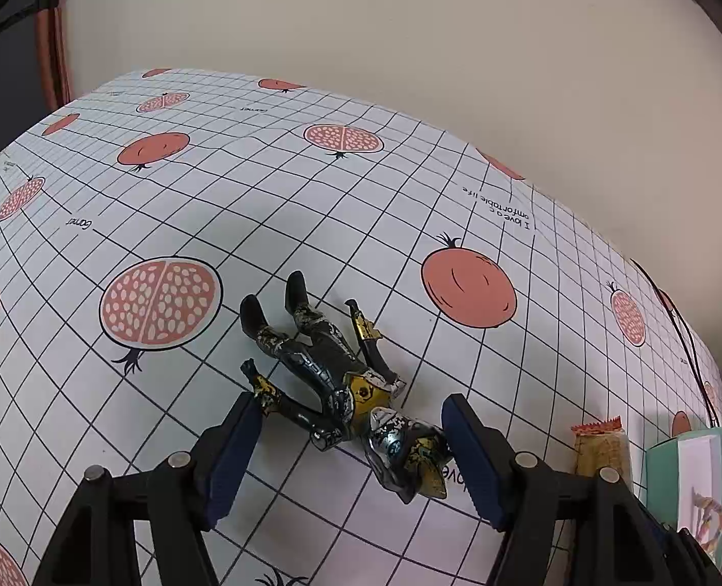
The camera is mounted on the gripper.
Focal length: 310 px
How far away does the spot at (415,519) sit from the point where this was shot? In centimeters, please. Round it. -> 10 centimeters.
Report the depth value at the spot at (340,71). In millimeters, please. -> 343 millimeters.
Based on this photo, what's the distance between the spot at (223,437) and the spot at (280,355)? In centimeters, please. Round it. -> 5 centimeters.
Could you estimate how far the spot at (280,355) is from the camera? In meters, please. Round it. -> 0.12 meters.
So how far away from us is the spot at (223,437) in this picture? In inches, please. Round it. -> 3 inches.
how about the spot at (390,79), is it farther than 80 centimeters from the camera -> No.
